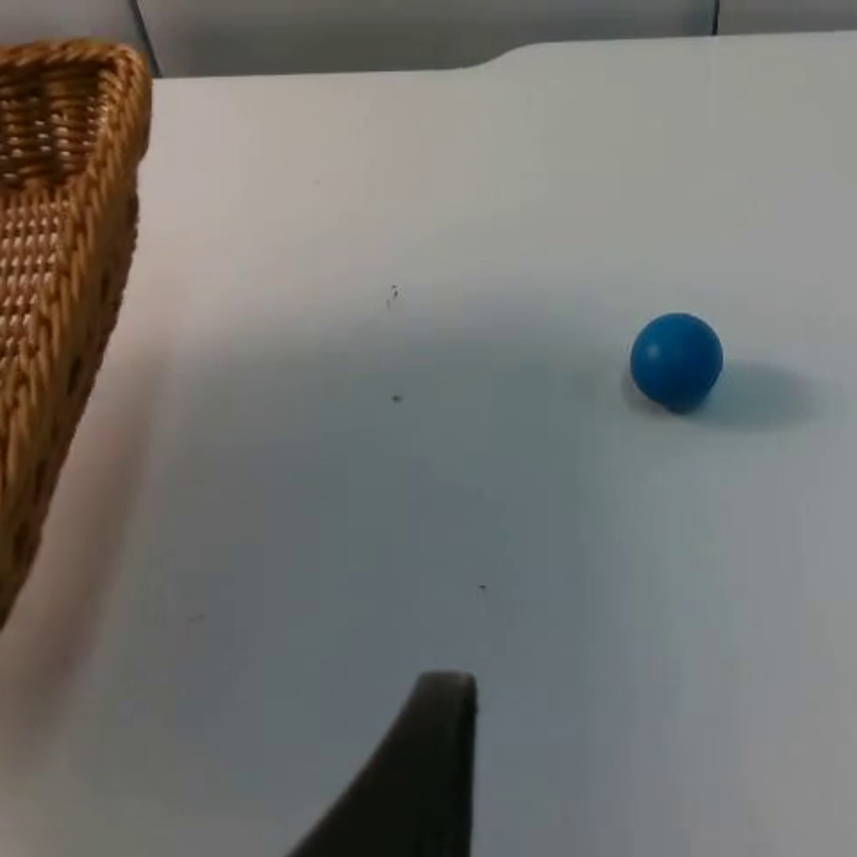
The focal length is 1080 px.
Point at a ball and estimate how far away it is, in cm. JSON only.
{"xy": [677, 359], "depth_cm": 49.5}
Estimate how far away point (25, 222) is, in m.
0.488
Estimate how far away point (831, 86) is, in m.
0.693
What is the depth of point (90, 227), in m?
0.407
